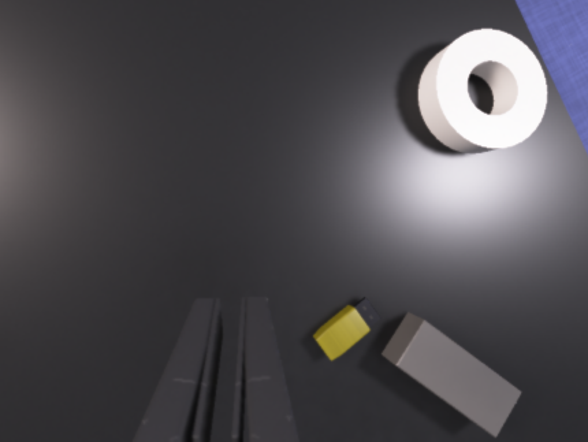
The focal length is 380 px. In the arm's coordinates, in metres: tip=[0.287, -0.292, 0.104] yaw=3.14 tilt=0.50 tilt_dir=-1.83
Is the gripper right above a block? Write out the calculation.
Block: at (451, 374)
Going straight down, the gripper lands at: (222, 269)
Gap right in the picture ≈ 0.119 m
Gap up in the picture ≈ -0.058 m
Picture right, in the arm's axes = (cos(yaw), sin(yaw)) = (cos(3.14), sin(3.14)) = (-1.000, 0.002)
Picture up, in the arm's axes = (-sin(yaw), cos(yaw)) = (-0.002, -1.000)
Move = gap right × picture right + gap up × picture up = 0.119 × (-1.000, 0.002) + (-0.058) × (-0.002, -1.000) = (-0.119, 0.058) m
Target = tip + move = (0.287, -0.292) + (-0.119, 0.058) = (0.168, -0.234) m
Distance to move = √((-0.119)² + 0.058²) = 0.132 m
Lined up (within 0.02 m)? 0.132 ≥ 0.02, so no
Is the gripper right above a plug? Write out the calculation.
Plug: at (346, 329)
Going straight down, the gripper lands at: (222, 269)
Gap right in the picture ≈ 0.066 m
Gap up in the picture ≈ -0.034 m
Picture right, in the arm's axes = (cos(yaw), sin(yaw)) = (cos(3.14), sin(3.14)) = (-1.000, 0.002)
Picture up, in the arm's axes = (-sin(yaw), cos(yaw)) = (-0.002, -1.000)
Move = gap right × picture right + gap up × picture up = 0.066 × (-1.000, 0.002) + (-0.034) × (-0.002, -1.000) = (-0.066, 0.034) m
Target = tip + move = (0.287, -0.292) + (-0.066, 0.034) = (0.221, -0.258) m
Distance to move = √((-0.066)² + 0.034²) = 0.074 m
Lined up (within 0.02 m)? 0.074 ≥ 0.02, so no
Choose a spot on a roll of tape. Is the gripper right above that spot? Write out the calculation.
Roll of tape: at (505, 82)
Going straight down, the gripper lands at: (222, 269)
Gap right in the picture ≈ 0.168 m
Gap up in the picture ≈ 0.102 m
Picture right, in the arm's axes = (cos(yaw), sin(yaw)) = (cos(3.14), sin(3.14)) = (-1.000, 0.002)
Picture up, in the arm's axes = (-sin(yaw), cos(yaw)) = (-0.002, -1.000)
Move = gap right × picture right + gap up × picture up = 0.168 × (-1.000, 0.002) + 0.102 × (-0.002, -1.000) = (-0.168, -0.102) m
Target = tip + move = (0.287, -0.292) + (-0.168, -0.102) = (0.119, -0.394) m
Distance to move = √((-0.168)² + (-0.102)²) = 0.197 m
Lined up (within 0.02 m)? 0.197 ≥ 0.02, so no
